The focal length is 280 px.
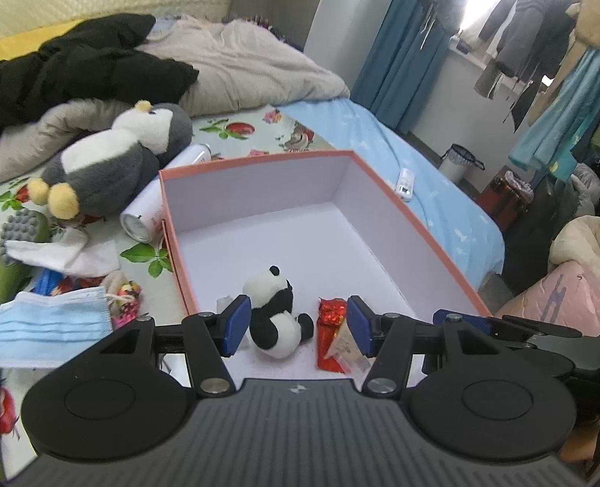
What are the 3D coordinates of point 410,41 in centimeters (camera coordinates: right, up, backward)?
(89.1, 160.9, -170.1)

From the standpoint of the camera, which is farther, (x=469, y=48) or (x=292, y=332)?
(x=469, y=48)

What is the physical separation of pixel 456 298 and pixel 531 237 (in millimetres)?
1363

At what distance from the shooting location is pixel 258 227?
1.462 ft

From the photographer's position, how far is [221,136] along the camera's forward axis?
23.14 inches

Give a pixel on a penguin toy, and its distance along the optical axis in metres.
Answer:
[111, 165], 0.317 metres

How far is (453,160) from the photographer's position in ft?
6.014

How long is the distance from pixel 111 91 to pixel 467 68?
2.286 metres

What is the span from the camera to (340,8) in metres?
1.455

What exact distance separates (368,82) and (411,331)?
260.7cm

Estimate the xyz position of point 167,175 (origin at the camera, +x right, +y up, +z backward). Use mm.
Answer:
(-162, 83, -312)

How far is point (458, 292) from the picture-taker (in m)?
0.330

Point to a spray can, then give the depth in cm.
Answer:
(143, 222), 33.8 cm

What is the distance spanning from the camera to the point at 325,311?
36.1cm

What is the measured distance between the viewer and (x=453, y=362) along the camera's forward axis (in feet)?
0.211

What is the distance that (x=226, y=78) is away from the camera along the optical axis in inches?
24.04

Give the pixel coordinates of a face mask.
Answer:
(50, 324)

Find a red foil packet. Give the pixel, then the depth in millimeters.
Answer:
[330,316], 356 millimeters

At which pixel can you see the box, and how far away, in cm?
(262, 162), 38.2 cm

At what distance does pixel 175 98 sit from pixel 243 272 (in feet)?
1.352

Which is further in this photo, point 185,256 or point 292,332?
point 185,256

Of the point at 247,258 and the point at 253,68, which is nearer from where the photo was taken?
the point at 247,258
